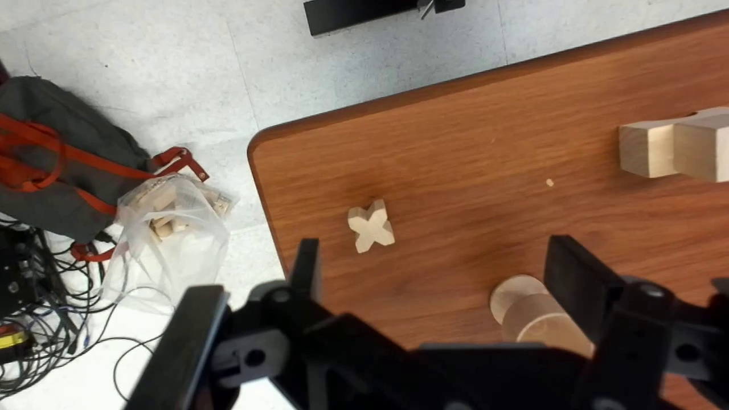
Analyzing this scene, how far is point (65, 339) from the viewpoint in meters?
1.167

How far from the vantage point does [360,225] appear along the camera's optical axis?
9.83 inches

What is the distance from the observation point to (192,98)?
3.276 ft

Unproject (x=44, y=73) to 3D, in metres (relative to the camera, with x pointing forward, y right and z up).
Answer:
(0.978, -0.747, 0.308)

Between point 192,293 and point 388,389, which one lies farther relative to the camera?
point 192,293

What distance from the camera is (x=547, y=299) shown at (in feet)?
0.831

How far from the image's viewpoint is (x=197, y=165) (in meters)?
1.046

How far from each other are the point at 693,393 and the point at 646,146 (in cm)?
20.0

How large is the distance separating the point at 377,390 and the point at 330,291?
0.751ft

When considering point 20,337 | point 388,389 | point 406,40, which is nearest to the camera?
point 388,389

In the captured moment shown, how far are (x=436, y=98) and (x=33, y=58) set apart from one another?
43.50 inches

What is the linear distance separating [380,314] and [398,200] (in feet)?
0.285

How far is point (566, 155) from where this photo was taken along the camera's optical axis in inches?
10.67

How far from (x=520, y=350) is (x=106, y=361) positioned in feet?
4.700

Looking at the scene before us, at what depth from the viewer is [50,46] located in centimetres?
95.9

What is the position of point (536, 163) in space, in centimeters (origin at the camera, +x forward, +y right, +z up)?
(27.3, 11.3, 2.7)

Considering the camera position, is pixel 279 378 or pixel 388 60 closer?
pixel 279 378

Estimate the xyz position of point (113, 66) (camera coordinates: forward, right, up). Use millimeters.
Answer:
(976, -586, 324)

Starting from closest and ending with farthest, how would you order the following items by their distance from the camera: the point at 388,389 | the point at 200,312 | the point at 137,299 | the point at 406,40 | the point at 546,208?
1. the point at 388,389
2. the point at 200,312
3. the point at 546,208
4. the point at 406,40
5. the point at 137,299

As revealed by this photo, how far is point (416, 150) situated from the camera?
0.273m

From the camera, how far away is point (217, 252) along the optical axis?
0.850 meters

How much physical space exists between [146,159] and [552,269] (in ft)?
3.488

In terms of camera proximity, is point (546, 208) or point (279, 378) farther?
point (546, 208)
